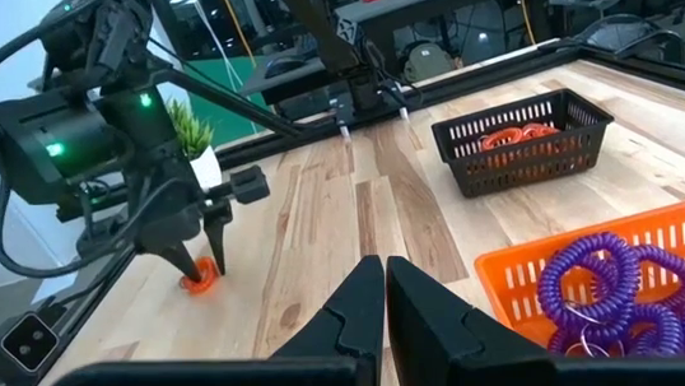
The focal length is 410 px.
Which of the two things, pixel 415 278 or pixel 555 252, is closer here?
pixel 415 278

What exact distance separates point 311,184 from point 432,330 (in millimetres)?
535

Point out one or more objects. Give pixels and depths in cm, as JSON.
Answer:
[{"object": "orange basket", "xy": [518, 284], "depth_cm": 25.8}]

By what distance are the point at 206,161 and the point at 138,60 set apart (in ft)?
1.054

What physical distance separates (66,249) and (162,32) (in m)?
1.917

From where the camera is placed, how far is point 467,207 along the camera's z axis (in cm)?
41.7

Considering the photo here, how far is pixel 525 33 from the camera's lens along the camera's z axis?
2.740 m

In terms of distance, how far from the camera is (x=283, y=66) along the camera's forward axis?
1.125 m

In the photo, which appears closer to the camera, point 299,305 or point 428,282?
point 428,282

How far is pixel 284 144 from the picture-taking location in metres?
0.765

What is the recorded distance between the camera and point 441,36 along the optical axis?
295.8cm

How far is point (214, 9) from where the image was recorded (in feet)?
11.916

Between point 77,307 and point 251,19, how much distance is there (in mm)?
3663

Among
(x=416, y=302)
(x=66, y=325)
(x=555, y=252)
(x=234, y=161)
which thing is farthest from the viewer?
(x=234, y=161)

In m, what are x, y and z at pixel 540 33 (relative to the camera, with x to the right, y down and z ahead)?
(1.314, -1.056, 2.717)

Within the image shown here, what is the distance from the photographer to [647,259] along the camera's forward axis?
0.770 ft

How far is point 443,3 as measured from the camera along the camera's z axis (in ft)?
3.564

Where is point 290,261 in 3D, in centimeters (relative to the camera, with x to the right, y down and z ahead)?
(-5.4, 7.2, 43.4)
